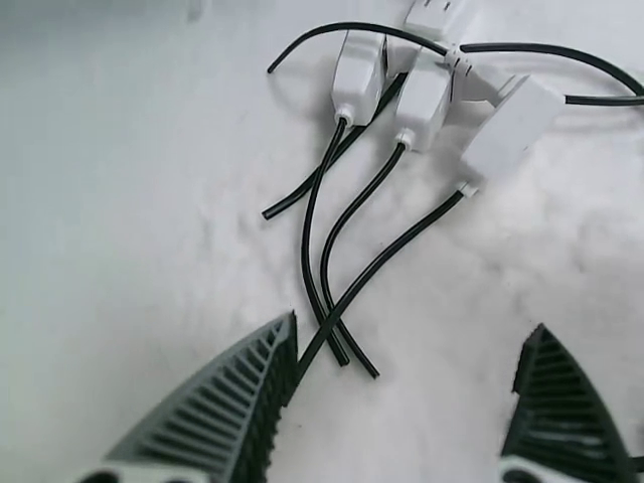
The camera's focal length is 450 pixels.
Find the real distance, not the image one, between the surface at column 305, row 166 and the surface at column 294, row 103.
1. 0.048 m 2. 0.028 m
1.
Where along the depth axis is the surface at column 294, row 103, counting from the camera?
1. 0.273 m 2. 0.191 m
1.
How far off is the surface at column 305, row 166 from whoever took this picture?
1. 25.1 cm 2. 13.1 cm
1.
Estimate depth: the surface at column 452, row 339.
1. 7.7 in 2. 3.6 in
1.
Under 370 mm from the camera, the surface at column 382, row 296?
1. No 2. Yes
2.
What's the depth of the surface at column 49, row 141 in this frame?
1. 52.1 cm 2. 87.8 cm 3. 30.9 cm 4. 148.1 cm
3.
